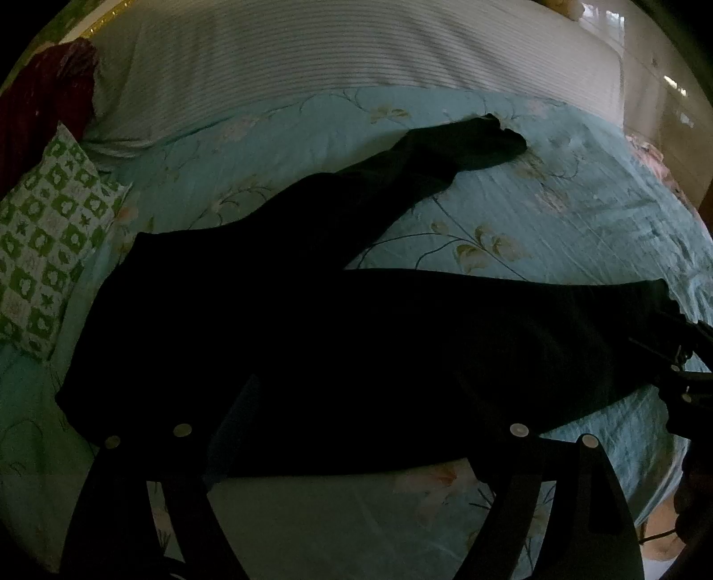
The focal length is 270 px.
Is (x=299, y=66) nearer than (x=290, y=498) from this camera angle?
No

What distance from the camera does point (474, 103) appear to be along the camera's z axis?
0.375 m

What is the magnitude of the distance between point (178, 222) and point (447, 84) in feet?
1.694

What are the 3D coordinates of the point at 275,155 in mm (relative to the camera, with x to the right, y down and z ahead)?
(-111, -201, 340)

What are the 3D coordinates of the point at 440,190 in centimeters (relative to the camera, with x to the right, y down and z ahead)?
(10.2, -12.7, 29.6)

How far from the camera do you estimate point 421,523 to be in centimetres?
14.2

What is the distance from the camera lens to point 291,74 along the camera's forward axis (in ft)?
1.078

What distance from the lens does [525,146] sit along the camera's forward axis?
0.334 m

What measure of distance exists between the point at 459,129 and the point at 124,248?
53.4 cm

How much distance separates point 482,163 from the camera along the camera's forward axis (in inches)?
12.38

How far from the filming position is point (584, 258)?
250 millimetres

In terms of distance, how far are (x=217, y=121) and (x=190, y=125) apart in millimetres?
60

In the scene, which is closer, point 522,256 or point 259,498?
point 259,498

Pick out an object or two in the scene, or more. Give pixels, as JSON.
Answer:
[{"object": "pants", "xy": [312, 321]}]

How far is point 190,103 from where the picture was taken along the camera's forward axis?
1.096 feet

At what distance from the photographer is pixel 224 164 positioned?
0.344 metres

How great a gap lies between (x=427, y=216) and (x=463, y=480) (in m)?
0.255
